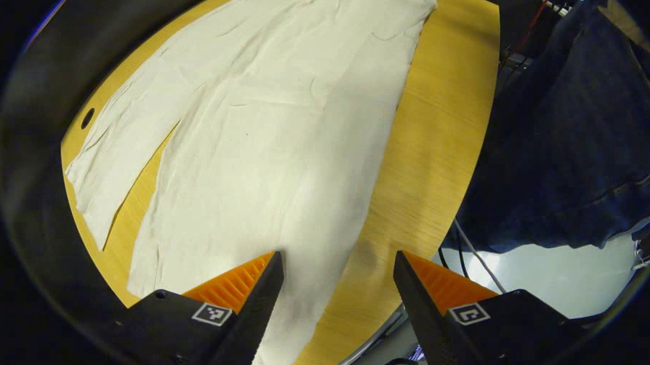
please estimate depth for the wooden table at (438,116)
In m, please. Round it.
around 0.17 m
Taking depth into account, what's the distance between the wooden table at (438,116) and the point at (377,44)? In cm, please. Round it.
around 12 cm
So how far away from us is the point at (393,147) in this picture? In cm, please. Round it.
around 17 cm
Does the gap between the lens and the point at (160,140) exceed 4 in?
yes
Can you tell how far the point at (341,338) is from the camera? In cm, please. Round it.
around 13 cm
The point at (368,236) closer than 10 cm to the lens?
no
